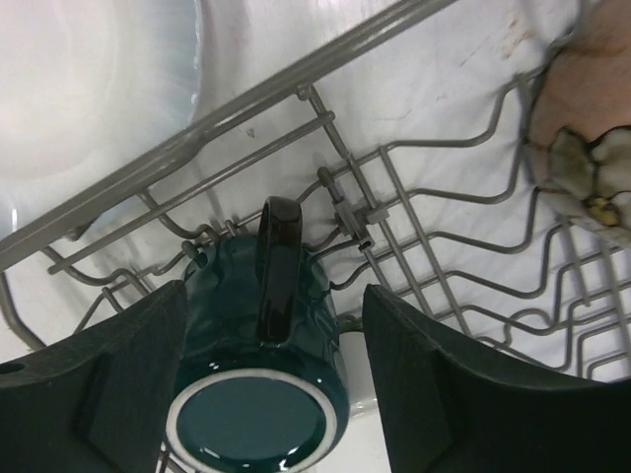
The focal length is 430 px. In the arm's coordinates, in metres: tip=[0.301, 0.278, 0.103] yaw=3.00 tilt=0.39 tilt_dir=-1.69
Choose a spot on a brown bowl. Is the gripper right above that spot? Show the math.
Brown bowl: at (617, 113)
Going straight down, the gripper lands at: (274, 249)
Gap right in the image ≈ 0.126 m
Gap up in the image ≈ 0.054 m
Image right, in the arm's axes = (cos(yaw), sin(yaw)) = (cos(3.00), sin(3.00)) = (-0.990, 0.141)
Image up, in the arm's axes = (-sin(yaw), cos(yaw)) = (-0.141, -0.990)
Move = gap right * image right + gap up * image up = 0.126 * (-0.990, 0.141) + 0.054 * (-0.141, -0.990) = (-0.132, -0.036) m
New position = tip + move = (0.301, 0.278) + (-0.132, -0.036) = (0.169, 0.242) m
Length of the move = sqrt((-0.132)^2 + (-0.036)^2) = 0.137 m
Lined up (within 0.02 m)? 0.137 >= 0.02, so no
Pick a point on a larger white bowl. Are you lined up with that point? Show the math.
Larger white bowl: at (25, 96)
Going straight down, the gripper lands at: (274, 249)
Gap right in the image ≈ -0.116 m
Gap up in the image ≈ 0.050 m
Image right, in the arm's axes = (cos(yaw), sin(yaw)) = (cos(3.00), sin(3.00)) = (-0.990, 0.141)
Image up, in the arm's axes = (-sin(yaw), cos(yaw)) = (-0.141, -0.990)
Move = gap right * image right + gap up * image up = -0.116 * (-0.990, 0.141) + 0.050 * (-0.141, -0.990) = (0.108, -0.066) m
New position = tip + move = (0.301, 0.278) + (0.108, -0.066) = (0.409, 0.212) m
Length of the move = sqrt(0.108^2 + (-0.066)^2) = 0.127 m
Lined up (within 0.02 m)? 0.127 >= 0.02, so no
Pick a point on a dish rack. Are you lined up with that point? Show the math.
Dish rack: at (591, 286)
Going straight down, the gripper lands at: (274, 249)
Gap right in the image ≈ 0.187 m
Gap up in the image ≈ -0.057 m
Image right, in the arm's axes = (cos(yaw), sin(yaw)) = (cos(3.00), sin(3.00)) = (-0.990, 0.141)
Image up, in the arm's axes = (-sin(yaw), cos(yaw)) = (-0.141, -0.990)
Move = gap right * image right + gap up * image up = 0.187 * (-0.990, 0.141) + (-0.057) * (-0.141, -0.990) = (-0.177, 0.083) m
New position = tip + move = (0.301, 0.278) + (-0.177, 0.083) = (0.124, 0.361) m
Length of the move = sqrt((-0.177)^2 + 0.083^2) = 0.195 m
Lined up (within 0.02 m)? 0.195 >= 0.02, so no
